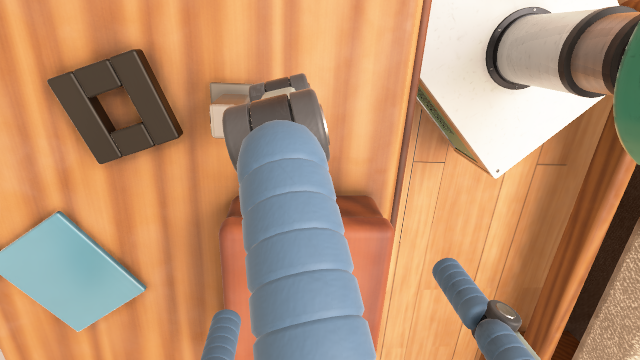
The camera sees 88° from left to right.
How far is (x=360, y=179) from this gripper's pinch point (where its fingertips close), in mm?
211

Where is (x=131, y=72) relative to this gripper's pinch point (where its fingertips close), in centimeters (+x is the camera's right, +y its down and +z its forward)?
(-16.8, -12.6, 12.3)

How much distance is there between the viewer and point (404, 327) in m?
1.645

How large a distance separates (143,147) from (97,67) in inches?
3.05

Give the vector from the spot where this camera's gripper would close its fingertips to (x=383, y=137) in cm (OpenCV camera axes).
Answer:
(6.7, -7.7, 18.7)

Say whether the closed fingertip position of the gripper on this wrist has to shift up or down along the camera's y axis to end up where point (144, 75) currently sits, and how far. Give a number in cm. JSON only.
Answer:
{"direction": "up", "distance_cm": 12.4}

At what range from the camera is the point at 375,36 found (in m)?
0.320

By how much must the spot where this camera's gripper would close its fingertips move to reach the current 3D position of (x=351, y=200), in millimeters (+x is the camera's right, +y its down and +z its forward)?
(33, -9, 187)

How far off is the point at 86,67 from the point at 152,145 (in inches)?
3.28

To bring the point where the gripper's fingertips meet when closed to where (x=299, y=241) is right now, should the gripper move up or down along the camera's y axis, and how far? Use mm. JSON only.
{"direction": "up", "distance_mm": 23}

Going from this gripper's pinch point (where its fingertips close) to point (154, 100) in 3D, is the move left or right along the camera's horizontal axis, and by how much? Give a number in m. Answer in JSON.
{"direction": "left", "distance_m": 0.153}

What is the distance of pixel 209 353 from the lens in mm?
158

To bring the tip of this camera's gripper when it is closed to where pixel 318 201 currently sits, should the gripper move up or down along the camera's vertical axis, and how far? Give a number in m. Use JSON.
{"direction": "up", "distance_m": 0.028}

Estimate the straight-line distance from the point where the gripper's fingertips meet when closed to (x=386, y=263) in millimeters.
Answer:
161

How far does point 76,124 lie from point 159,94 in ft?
0.267

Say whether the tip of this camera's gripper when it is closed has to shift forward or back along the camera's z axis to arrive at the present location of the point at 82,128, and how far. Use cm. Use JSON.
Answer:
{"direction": "forward", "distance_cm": 13.8}

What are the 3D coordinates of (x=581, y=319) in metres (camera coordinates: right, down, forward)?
(1.339, 0.714, 1.717)

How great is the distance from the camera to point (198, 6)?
0.297 m

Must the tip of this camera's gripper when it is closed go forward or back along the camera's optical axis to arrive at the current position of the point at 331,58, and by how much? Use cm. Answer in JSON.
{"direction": "forward", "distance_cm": 15.1}

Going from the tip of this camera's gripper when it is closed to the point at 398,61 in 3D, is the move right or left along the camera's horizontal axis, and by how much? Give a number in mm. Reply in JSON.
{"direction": "right", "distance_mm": 76}
